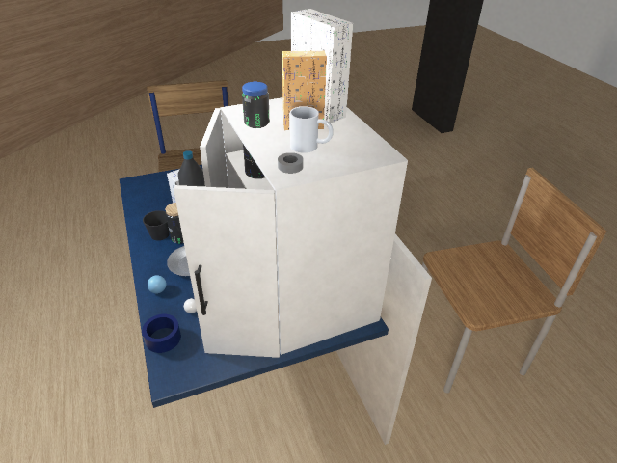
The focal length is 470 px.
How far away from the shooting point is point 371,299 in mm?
1345

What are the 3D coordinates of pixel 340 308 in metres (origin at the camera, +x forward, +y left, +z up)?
(1.309, -0.089, -0.212)

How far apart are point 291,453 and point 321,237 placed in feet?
3.724

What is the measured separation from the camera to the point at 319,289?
1224mm

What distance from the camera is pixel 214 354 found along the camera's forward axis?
132.1 centimetres

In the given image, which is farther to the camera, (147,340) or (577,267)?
(577,267)

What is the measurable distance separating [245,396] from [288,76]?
144.4 centimetres

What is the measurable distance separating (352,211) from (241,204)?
26.7 centimetres

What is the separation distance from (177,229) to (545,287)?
4.830ft

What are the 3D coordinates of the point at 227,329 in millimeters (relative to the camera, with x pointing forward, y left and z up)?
(1250, 215, -258)

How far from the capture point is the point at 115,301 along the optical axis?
2.447 m

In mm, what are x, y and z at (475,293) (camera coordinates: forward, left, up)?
(1909, -673, -250)

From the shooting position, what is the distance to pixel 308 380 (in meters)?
2.109

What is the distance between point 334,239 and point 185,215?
1.147 feet

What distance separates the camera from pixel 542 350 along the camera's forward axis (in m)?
2.262

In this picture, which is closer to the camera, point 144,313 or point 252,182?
point 252,182

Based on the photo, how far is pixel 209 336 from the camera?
1.272 meters

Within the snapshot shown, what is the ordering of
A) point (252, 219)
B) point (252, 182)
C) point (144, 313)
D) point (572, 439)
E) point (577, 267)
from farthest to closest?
point (572, 439)
point (577, 267)
point (144, 313)
point (252, 182)
point (252, 219)

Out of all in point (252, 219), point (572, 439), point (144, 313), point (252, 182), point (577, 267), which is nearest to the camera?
point (252, 219)

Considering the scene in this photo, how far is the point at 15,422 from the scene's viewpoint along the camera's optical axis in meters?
1.928

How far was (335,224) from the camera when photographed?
110.4cm

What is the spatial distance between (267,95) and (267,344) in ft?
2.127

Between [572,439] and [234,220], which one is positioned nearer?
[234,220]
